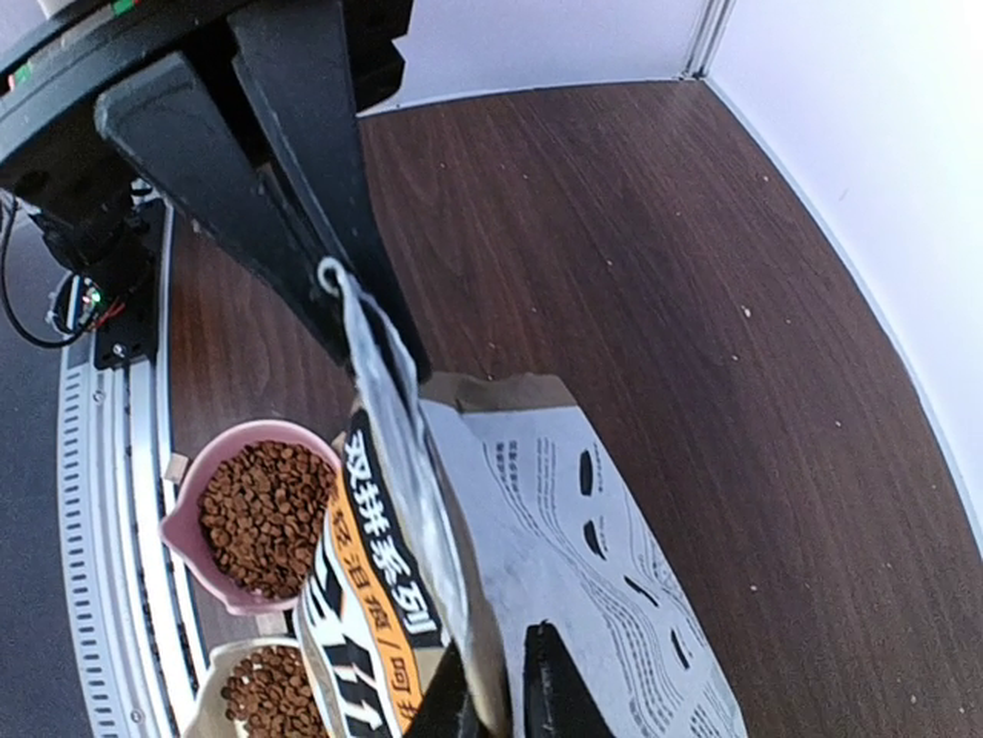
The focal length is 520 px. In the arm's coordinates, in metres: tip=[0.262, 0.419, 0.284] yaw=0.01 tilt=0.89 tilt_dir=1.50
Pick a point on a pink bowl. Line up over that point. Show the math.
Pink bowl: at (182, 534)
Where the gripper would land: (467, 623)
Gap right in the picture ≈ -0.191 m
Gap up in the picture ≈ 0.041 m
Picture right, in the arm's axes = (cos(yaw), sin(yaw)) = (cos(0.01), sin(0.01)) = (1.000, 0.010)
Picture up, in the arm's axes = (-sin(yaw), cos(yaw)) = (-0.010, 1.000)
Move = gap right * picture right + gap up * picture up = -0.191 * (1.000, 0.010) + 0.041 * (-0.010, 1.000) = (-0.191, 0.039) m
Goal = tip + move = (0.262, 0.419) + (-0.191, 0.039) = (0.071, 0.458) m
Distance to move = sqrt((-0.191)^2 + 0.039^2) = 0.195 m
Lined up before moving (within 0.02 m)? 0.195 >= 0.02, so no
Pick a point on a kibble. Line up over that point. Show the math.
Kibble: at (264, 500)
Where the gripper would land: (467, 623)
Gap right in the picture ≈ -0.133 m
Gap up in the picture ≈ 0.070 m
Picture right, in the arm's axes = (cos(yaw), sin(yaw)) = (cos(0.01), sin(0.01)) = (1.000, 0.010)
Picture up, in the arm's axes = (-sin(yaw), cos(yaw)) = (-0.010, 1.000)
Move = gap right * picture right + gap up * picture up = -0.133 * (1.000, 0.010) + 0.070 * (-0.010, 1.000) = (-0.134, 0.069) m
Goal = tip + move = (0.262, 0.419) + (-0.134, 0.069) = (0.128, 0.488) m
Distance to move = sqrt((-0.134)^2 + 0.069^2) = 0.151 m
Lined up before moving (within 0.02 m)? 0.151 >= 0.02, so no
